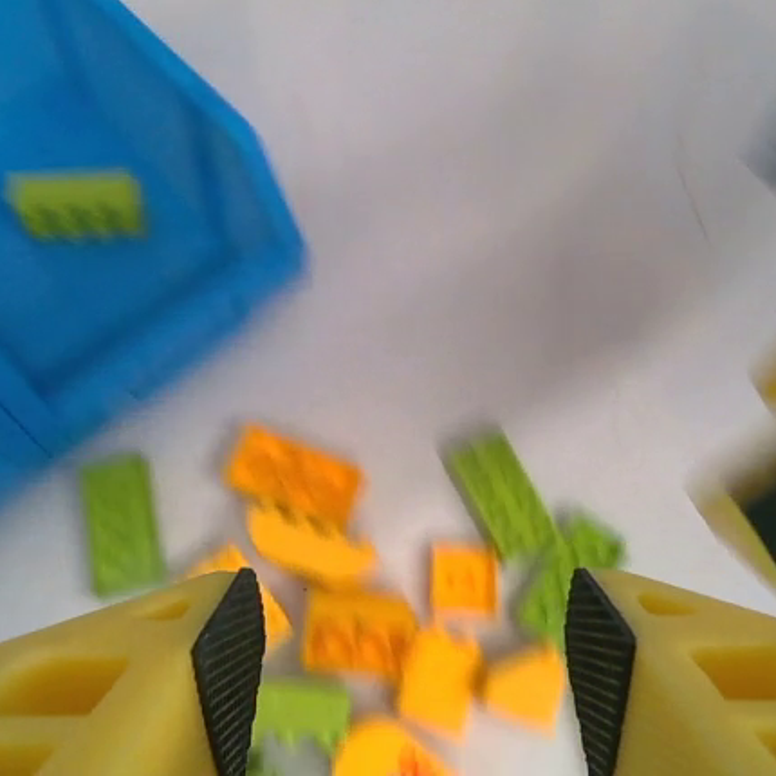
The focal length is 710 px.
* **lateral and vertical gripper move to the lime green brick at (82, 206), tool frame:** left by 176mm, then down by 27mm
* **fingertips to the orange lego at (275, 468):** 261mm
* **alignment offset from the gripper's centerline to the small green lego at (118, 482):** left by 140mm, then down by 138mm
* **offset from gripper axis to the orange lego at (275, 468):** left by 65mm, then down by 133mm
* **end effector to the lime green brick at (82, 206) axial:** 304mm
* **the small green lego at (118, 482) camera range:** 343mm
